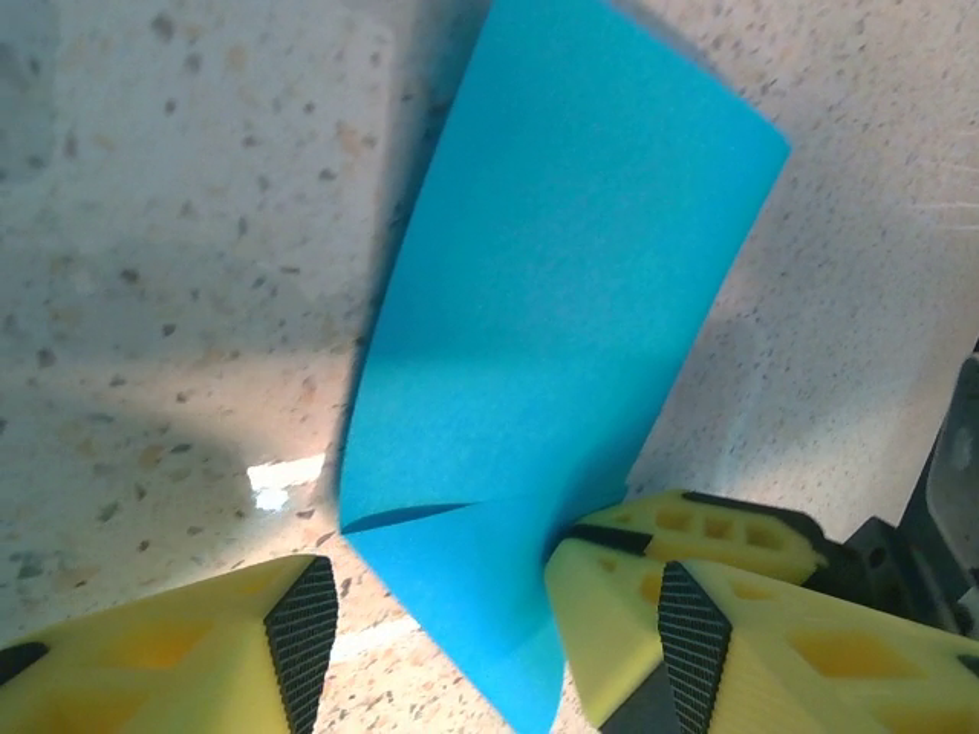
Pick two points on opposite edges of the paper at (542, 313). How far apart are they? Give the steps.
Actual size ≈ 13.6 cm
Edges: (416, 617), (656, 41)
Size in pixels = √((656 - 416)² + (617 - 41)²) = 624 px
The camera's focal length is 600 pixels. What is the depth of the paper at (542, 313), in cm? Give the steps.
Depth = focal length × actual size / size in pixels = 600 × 13.6 / 624 = 13.1 cm
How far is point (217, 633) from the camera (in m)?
0.07
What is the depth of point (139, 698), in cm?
5.6
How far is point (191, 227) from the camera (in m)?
0.08
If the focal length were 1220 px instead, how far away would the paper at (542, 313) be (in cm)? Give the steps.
Depth = focal length × actual size / size in pixels = 1220 × 13.6 / 624 = 26.6 cm
